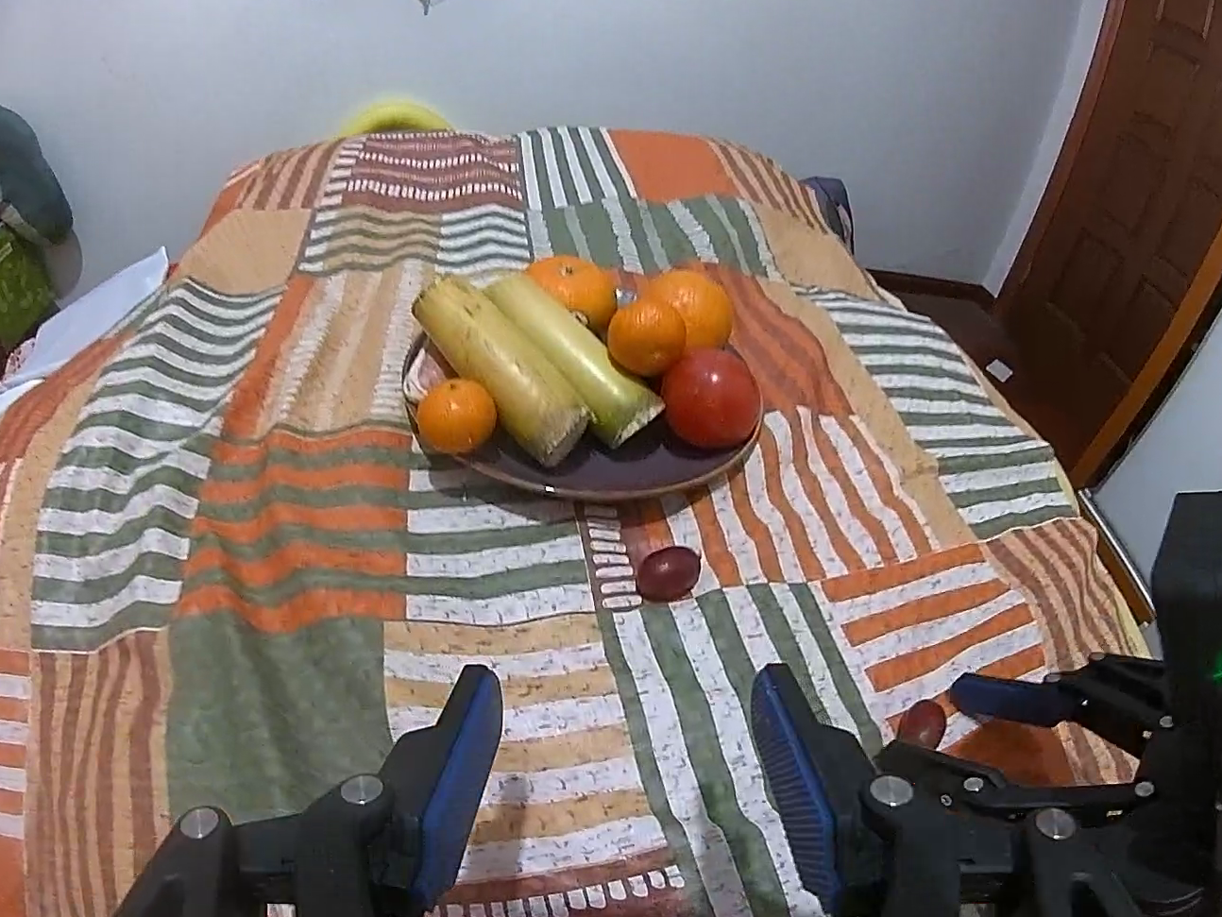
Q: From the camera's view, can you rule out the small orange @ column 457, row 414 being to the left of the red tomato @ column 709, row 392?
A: No.
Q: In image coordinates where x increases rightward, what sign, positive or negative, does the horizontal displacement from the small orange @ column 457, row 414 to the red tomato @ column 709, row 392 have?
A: Positive.
